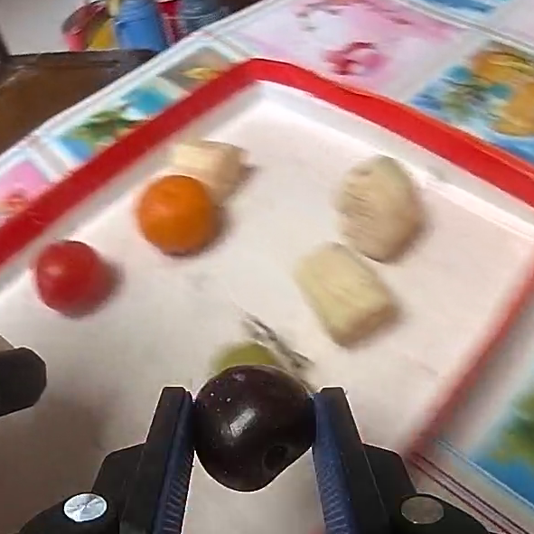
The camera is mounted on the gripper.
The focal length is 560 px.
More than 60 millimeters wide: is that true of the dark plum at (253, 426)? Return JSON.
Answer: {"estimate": false}
